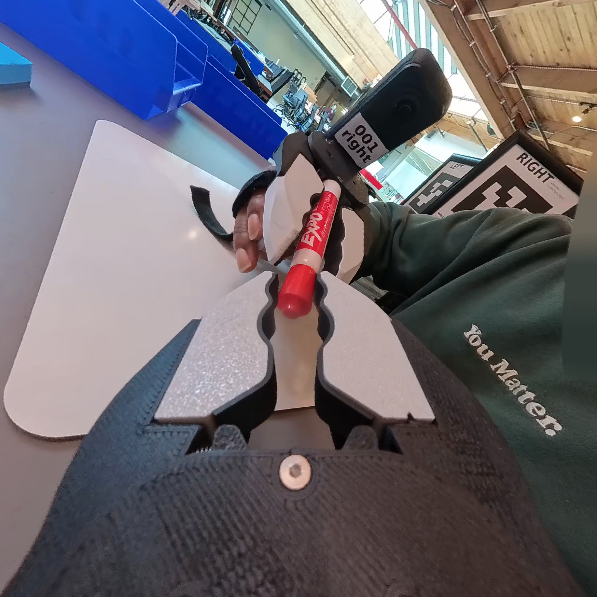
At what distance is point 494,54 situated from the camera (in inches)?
158.26

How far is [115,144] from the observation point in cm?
25.9

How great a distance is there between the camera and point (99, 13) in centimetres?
26.6

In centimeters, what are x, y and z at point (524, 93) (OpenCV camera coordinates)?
(366.9, -332.5, 420.2)

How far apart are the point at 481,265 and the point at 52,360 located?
0.419m

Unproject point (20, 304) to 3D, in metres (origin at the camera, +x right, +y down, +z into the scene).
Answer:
(-0.134, 0.003, 0.126)

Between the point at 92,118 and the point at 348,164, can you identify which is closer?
the point at 348,164

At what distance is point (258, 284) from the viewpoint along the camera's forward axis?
11.4 cm

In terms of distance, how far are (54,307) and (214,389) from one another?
0.401 feet

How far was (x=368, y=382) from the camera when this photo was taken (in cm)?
7.2

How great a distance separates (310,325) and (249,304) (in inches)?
7.22

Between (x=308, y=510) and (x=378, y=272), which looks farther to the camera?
(x=378, y=272)

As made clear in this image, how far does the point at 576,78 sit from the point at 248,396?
18.700ft

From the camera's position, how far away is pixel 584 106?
366.1 centimetres

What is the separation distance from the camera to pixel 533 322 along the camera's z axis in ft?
0.858

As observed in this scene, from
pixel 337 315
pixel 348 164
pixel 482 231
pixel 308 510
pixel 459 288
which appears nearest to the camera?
pixel 308 510

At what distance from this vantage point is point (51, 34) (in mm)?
278

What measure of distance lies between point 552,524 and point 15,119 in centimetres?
49.0

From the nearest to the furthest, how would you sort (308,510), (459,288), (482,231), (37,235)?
(308,510)
(37,235)
(459,288)
(482,231)

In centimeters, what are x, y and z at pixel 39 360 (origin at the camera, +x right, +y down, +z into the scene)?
(-11.5, 2.7, 11.7)

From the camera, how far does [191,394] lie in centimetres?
6.9

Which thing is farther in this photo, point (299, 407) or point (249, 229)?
point (299, 407)

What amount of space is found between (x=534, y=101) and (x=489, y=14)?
167.9 centimetres
